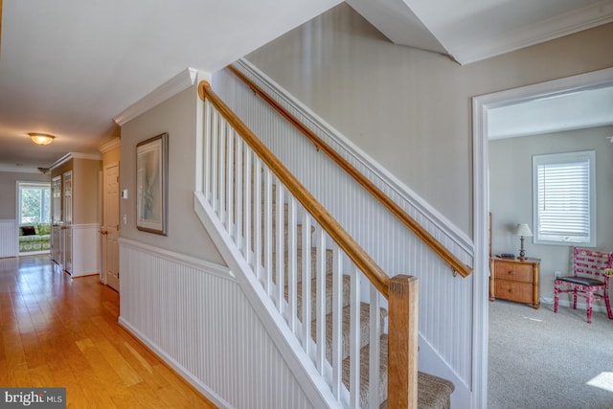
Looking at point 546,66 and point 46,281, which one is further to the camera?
point 46,281

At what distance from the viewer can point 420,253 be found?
199 cm

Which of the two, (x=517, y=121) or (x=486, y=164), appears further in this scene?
(x=517, y=121)

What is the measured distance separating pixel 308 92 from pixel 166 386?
265 cm

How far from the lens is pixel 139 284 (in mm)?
2889

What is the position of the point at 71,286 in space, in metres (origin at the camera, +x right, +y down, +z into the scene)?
(-3.82, 1.34, 4.80)

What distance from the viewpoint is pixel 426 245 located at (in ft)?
6.42

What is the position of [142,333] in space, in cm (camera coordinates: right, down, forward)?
(-156, 123, 282)

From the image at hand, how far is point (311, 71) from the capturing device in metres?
2.73

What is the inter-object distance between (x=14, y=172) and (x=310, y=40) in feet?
29.3

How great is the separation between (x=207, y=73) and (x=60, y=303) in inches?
153

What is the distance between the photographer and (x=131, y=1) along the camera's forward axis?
141 cm

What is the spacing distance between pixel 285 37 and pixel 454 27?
1.96 meters

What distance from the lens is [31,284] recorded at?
16.2 feet

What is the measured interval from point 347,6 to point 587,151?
3.83 meters

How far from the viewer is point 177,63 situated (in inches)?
81.3

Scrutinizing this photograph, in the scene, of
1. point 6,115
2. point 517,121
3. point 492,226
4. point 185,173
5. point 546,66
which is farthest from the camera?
point 492,226

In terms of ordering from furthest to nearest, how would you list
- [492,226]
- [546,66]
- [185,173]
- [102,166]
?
1. [102,166]
2. [492,226]
3. [185,173]
4. [546,66]

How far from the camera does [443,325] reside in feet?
6.30

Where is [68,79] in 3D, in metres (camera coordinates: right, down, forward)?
(-1.85, -0.97, 2.30)

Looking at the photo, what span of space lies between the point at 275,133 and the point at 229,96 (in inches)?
40.4

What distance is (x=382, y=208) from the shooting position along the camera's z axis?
6.97 feet

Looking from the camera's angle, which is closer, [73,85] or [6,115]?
[73,85]
